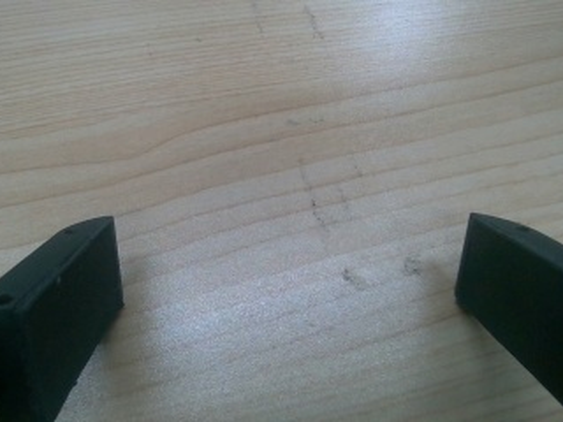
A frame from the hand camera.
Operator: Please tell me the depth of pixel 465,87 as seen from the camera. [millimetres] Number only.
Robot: 144
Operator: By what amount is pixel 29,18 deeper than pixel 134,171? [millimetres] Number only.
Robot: 28
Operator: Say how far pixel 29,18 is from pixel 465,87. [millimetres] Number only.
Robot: 171
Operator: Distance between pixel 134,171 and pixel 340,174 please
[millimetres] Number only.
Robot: 65
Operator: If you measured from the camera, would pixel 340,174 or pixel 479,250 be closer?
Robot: pixel 479,250
